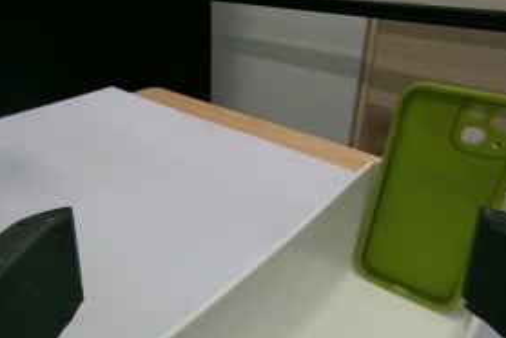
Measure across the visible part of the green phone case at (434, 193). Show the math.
Real size ≈ 15.2 cm
Edges: (395, 292), (475, 91)
Size in pixels = √((475 - 395)² + (292 - 91)²) = 216 px
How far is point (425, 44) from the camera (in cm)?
131.1
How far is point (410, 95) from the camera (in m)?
0.256
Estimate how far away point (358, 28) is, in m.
1.397
